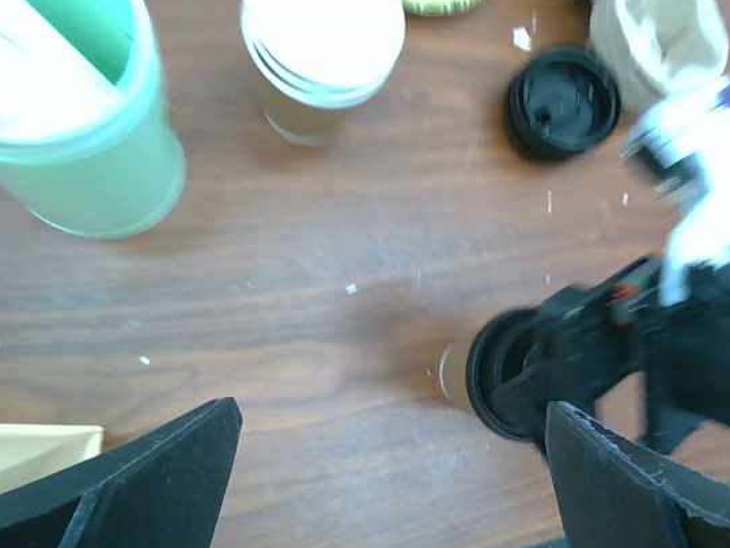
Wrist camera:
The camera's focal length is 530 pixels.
### To set a cup down as far from the black lid at pixel (x=563, y=106) as possible, which side of the image should it go on, left or right? Format: JSON
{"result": "left"}

### A robot computes the horizontal offset from the cup at pixel (x=324, y=52) to the black lid at pixel (x=563, y=106) in image pixels, with x increasing rightward. Is that offset positive or negative? Format: JSON
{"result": "positive"}

### If two balls were rolled at equal speed straight from the camera, one to the cup at pixel (x=324, y=52) and one to the black lid at pixel (x=563, y=106), which object would be hit later, the cup at pixel (x=324, y=52) or the black lid at pixel (x=563, y=106)? Format: JSON
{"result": "the black lid"}

### Does the black lid at pixel (x=563, y=106) fail to be nearer the camera than the cup at pixel (x=324, y=52)? Format: JSON
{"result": "yes"}

